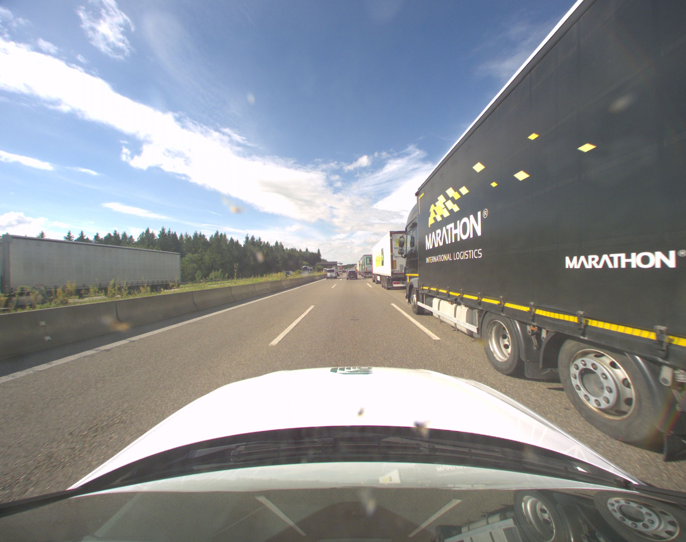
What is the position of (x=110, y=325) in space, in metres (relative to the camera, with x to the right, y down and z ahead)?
(-6.45, 1.51, 6.98)

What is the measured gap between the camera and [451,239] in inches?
207

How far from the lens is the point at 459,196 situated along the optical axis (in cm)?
497

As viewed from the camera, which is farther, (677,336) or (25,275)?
(25,275)

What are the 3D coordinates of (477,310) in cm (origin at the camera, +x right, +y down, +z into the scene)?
(225, 70, 445)

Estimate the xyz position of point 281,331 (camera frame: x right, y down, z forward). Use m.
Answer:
(-1.70, 1.57, 6.56)

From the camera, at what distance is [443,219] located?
5.80 meters

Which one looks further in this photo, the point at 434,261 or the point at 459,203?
the point at 434,261

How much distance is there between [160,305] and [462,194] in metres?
10.0

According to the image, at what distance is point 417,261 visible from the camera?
7.74 meters

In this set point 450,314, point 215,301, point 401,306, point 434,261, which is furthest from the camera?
point 215,301

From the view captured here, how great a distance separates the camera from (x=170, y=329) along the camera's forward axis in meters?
7.12

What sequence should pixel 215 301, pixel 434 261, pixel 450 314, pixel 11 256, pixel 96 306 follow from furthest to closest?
pixel 11 256 > pixel 215 301 > pixel 96 306 > pixel 434 261 > pixel 450 314

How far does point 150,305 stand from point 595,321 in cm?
1081

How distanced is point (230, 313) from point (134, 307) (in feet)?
9.18

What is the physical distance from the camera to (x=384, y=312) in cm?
920

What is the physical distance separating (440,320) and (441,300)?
0.50 m

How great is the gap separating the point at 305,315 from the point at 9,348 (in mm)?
6363

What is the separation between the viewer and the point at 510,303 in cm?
349

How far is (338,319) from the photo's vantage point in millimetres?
8090

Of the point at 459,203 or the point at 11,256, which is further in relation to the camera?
the point at 11,256

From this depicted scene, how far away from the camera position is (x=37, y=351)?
517 cm

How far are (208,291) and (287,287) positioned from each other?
13.9 metres
